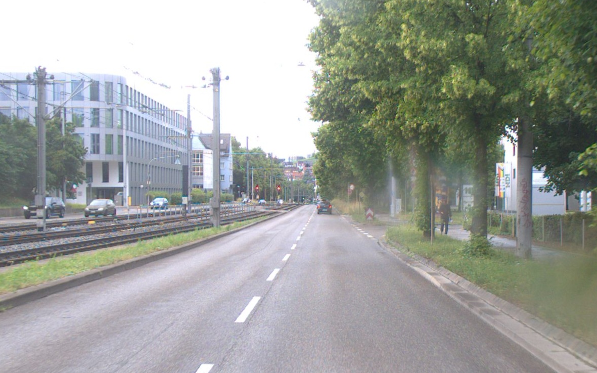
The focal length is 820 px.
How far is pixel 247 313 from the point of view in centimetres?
1166

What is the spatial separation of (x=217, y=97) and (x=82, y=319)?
30.8m

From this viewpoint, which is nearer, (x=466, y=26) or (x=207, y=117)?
(x=466, y=26)

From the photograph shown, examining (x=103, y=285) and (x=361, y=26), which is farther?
(x=361, y=26)

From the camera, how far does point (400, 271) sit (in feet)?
63.2

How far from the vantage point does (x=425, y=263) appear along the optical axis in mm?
20508

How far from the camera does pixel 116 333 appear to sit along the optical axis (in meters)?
9.81

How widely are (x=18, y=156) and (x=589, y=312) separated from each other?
66.1 metres

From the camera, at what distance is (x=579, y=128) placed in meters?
29.9

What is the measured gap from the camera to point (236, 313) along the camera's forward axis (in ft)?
38.7

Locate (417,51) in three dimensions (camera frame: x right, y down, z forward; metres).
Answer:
(2.65, -2.85, 18.04)

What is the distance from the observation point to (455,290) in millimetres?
14221

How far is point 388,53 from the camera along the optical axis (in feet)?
65.8

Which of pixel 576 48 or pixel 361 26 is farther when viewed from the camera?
pixel 361 26

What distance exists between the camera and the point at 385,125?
90.5 ft

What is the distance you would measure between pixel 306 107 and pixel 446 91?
11.4 m

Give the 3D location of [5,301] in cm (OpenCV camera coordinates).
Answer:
(-409, 154, 1167)

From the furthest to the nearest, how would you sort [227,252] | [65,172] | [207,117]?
[65,172]
[207,117]
[227,252]

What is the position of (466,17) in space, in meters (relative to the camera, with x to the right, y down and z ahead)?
(3.88, -3.70, 18.64)

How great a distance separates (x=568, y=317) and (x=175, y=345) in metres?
4.41

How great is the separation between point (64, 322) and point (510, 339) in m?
5.66

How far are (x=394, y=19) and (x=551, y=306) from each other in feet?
36.8

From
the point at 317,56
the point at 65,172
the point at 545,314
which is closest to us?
the point at 545,314
